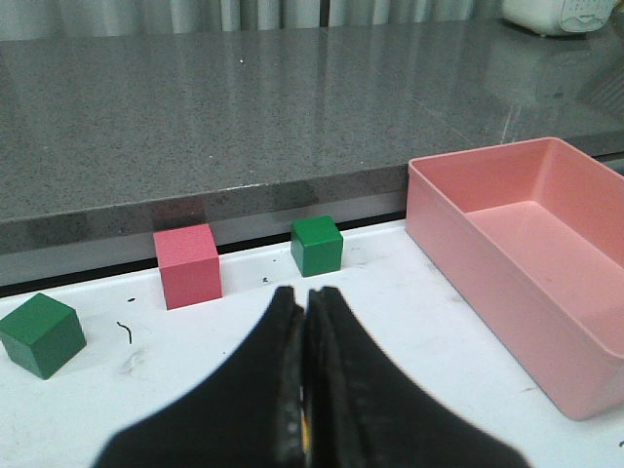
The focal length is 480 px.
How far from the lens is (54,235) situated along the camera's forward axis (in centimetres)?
50.0

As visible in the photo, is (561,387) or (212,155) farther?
(212,155)

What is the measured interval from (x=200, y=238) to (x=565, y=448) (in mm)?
393

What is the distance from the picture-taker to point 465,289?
524 millimetres

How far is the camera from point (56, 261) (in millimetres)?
523

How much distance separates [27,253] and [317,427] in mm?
512

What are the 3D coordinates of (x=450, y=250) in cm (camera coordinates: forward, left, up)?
(53.4, -15.4, -4.2)

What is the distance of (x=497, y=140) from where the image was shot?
67.0 cm

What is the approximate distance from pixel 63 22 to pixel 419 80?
2.396ft

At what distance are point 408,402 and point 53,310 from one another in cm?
45.5

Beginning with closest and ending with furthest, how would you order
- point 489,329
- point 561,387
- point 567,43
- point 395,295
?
point 561,387 < point 489,329 < point 395,295 < point 567,43

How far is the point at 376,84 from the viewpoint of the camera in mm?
838

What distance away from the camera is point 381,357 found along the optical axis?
0.08 meters

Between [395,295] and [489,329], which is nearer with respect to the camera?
[489,329]

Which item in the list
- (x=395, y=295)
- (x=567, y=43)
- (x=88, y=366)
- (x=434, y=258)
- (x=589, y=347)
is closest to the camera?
(x=589, y=347)

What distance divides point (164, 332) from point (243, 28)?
2.710 ft

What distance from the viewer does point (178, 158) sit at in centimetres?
59.0

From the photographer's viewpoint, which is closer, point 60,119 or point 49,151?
point 49,151

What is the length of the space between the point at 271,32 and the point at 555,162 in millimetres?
682

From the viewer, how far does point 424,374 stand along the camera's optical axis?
456mm

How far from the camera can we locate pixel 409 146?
642 mm

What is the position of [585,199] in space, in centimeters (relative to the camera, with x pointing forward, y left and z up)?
(63.7, -36.0, 1.7)

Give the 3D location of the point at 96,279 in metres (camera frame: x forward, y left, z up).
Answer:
(0.547, 0.246, -0.076)
